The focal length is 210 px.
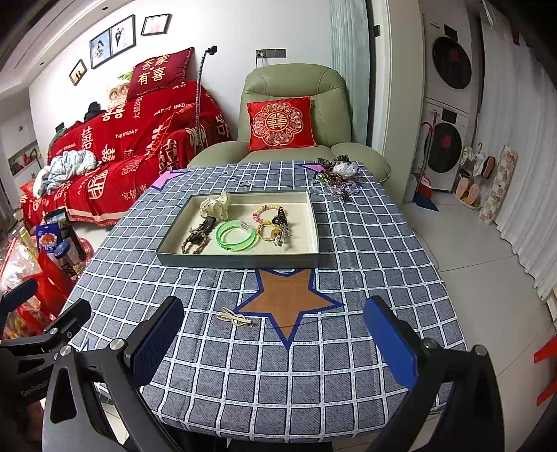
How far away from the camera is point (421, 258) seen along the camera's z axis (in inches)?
13.59

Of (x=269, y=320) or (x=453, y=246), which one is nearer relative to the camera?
(x=269, y=320)

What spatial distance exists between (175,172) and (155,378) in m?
0.720

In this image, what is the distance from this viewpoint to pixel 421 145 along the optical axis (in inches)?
48.72

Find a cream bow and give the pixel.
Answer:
(217, 205)

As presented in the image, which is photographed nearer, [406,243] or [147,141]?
[406,243]

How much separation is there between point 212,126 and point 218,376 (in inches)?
66.57

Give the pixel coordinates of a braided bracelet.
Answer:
(196, 238)

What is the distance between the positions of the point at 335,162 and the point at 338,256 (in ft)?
1.194

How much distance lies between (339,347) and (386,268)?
0.559ft

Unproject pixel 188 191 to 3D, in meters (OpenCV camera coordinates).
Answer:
(-0.254, -0.139, 0.599)

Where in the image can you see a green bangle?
(235,235)

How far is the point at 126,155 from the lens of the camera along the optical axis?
1.511 m

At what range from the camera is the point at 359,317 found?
0.273m

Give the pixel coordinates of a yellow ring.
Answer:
(267,231)

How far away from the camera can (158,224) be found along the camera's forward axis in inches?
18.87

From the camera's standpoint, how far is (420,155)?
1297 millimetres

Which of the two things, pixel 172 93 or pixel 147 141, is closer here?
pixel 172 93

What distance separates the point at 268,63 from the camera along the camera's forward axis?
1412 mm

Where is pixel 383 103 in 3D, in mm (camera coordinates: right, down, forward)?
(700, -848, 1026)

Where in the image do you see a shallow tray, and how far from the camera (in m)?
[236, 260], 0.345 m

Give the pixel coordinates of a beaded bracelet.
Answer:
[265,208]

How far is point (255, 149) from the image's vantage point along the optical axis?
3.963 ft
